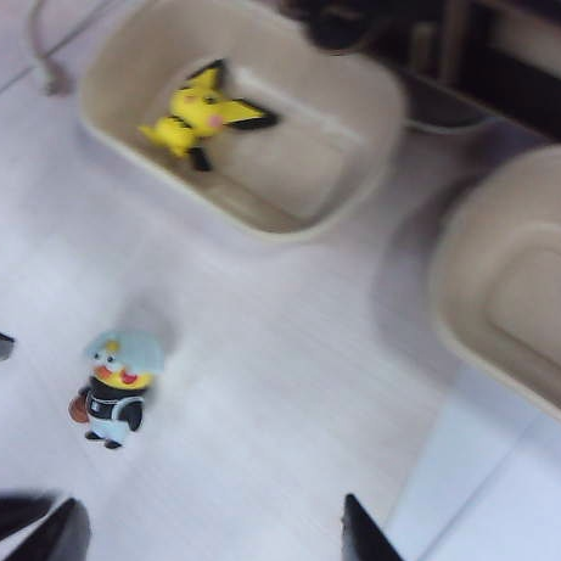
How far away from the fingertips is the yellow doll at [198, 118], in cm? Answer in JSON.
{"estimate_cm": 29}

